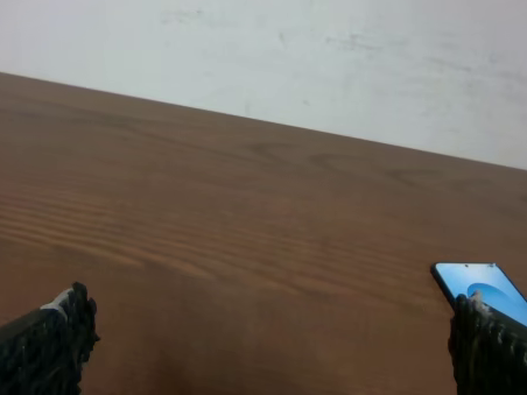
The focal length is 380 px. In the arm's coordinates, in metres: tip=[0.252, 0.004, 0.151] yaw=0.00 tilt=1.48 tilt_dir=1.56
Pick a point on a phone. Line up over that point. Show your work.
Phone: at (463, 277)
Going straight down, the gripper lands: below the image
Offset right in the image ≈ 0.205 m
Offset up in the image ≈ 0.198 m
Image right, in the arm's axes = (cos(yaw), sin(yaw)) = (cos(0.00), sin(0.00)) = (1.000, 0.000)
Image up, in the arm's axes = (-sin(yaw), cos(yaw)) = (0.000, 1.000)
Move = offset right × image right + offset up × image up = 0.205 × (1.000, 0.000) + 0.198 × (0.000, 1.000) = (0.205, 0.198) m
Target = tip + move = (0.252, 0.004) + (0.205, 0.198) = (0.457, 0.202) m
Distance to move = √(0.205² + 0.198²) = 0.285 m
Lined up before moving (within 0.02 m)? 0.285 ≥ 0.02, so no
